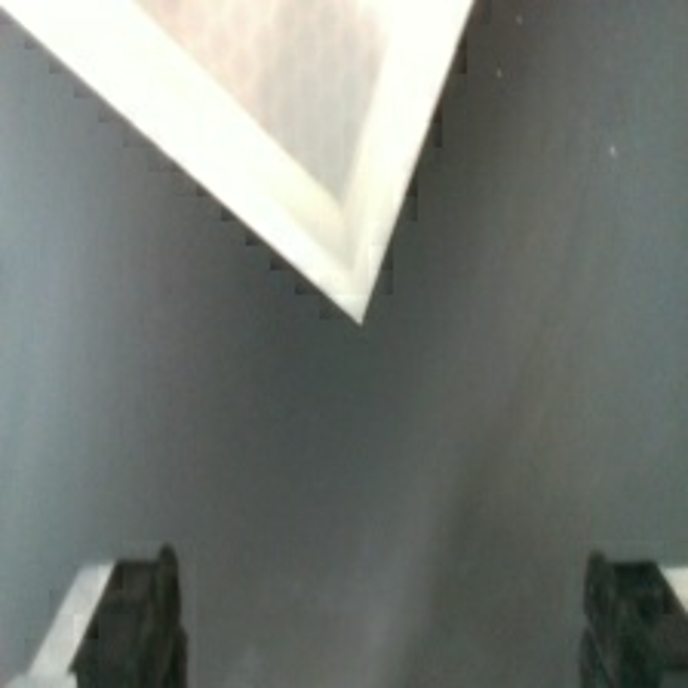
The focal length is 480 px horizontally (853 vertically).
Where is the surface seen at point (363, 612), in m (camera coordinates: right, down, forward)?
(0.005, 0.056, 0.176)

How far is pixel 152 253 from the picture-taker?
0.466 ft

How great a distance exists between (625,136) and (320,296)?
9.6 centimetres

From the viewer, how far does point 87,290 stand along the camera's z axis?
0.468 ft

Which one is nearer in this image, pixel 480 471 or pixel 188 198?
pixel 188 198

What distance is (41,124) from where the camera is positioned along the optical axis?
13.2 cm

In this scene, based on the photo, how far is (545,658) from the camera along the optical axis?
0.189 metres

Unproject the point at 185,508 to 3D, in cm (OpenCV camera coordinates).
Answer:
(-5.4, 3.2, 16.0)

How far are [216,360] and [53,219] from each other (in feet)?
0.163

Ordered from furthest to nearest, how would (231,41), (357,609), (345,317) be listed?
1. (357,609)
2. (345,317)
3. (231,41)

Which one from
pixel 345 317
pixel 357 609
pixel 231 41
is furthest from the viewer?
pixel 357 609

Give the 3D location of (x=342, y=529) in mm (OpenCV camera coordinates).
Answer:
(-2, 37, 168)

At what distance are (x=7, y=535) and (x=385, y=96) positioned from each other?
14.3cm

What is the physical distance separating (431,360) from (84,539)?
0.387 ft

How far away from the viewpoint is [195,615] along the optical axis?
0.169 metres

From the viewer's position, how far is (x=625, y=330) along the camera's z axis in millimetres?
162

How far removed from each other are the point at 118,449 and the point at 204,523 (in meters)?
0.030

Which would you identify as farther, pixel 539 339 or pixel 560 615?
pixel 560 615

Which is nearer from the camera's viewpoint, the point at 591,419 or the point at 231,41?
the point at 231,41

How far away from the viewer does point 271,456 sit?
159 millimetres

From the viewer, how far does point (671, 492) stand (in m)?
0.177

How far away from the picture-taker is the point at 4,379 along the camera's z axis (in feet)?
0.478

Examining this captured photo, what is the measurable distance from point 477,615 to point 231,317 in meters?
0.109
